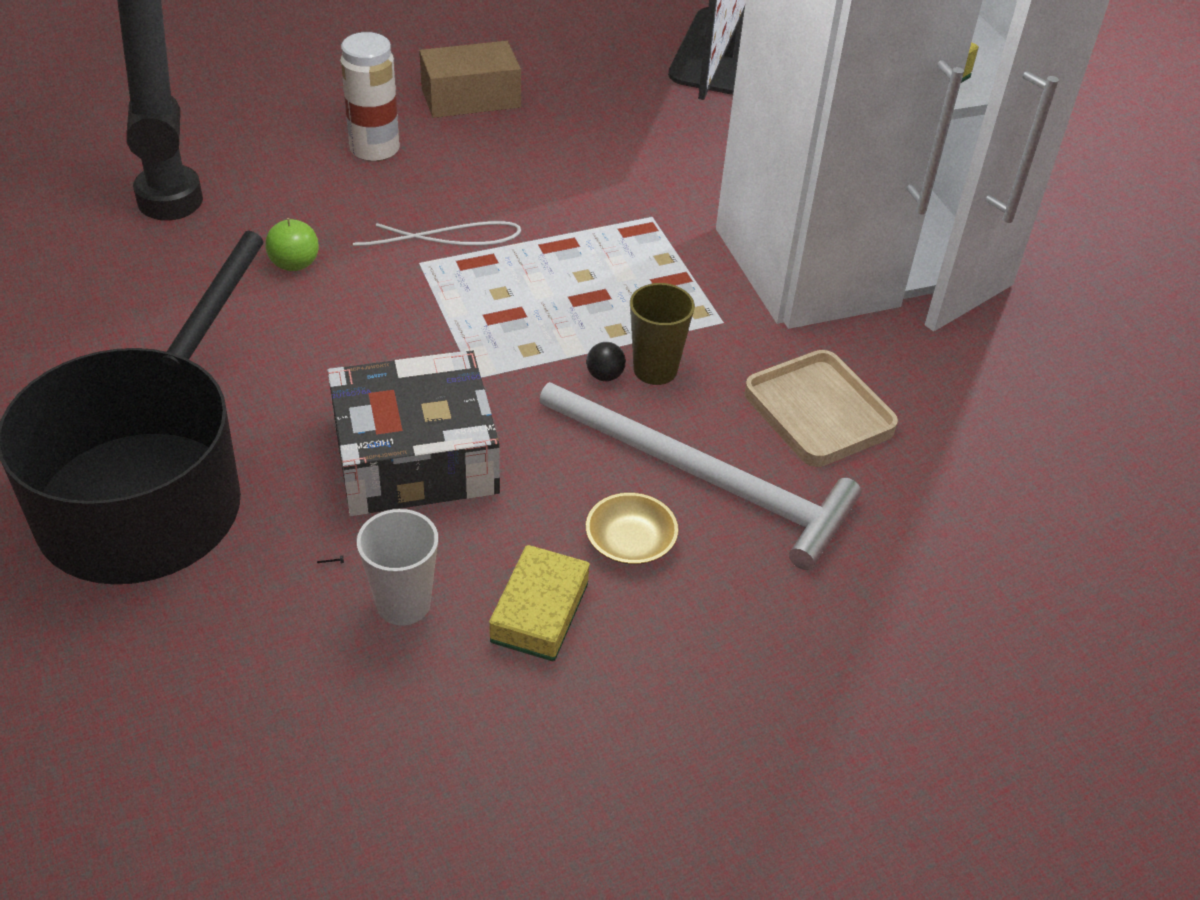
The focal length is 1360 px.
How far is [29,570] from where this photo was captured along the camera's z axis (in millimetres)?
1254

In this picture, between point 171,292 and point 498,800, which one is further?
point 171,292

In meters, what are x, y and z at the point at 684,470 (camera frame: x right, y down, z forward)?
(0.085, 0.021, 1.369)

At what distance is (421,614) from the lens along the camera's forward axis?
1.229 m

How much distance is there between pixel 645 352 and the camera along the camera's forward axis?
1432 mm

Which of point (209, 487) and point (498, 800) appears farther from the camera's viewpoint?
point (209, 487)

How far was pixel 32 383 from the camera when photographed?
4.137ft

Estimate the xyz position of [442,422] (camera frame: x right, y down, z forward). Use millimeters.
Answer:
(-152, -27, 1310)

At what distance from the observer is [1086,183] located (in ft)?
5.818

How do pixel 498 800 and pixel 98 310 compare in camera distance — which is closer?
pixel 498 800

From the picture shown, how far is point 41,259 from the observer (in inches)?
61.68

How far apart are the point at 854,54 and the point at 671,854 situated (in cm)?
75.5

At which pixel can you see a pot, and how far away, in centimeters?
(129, 450), 135.9 centimeters

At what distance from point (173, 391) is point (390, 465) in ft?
0.780

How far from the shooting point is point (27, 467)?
4.199 ft

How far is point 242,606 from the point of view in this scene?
1.236 meters

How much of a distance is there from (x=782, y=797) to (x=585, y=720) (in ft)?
0.585

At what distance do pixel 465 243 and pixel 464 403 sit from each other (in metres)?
0.353

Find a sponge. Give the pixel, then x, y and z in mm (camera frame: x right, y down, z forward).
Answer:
(539,603), at (-54, 137, 1215)
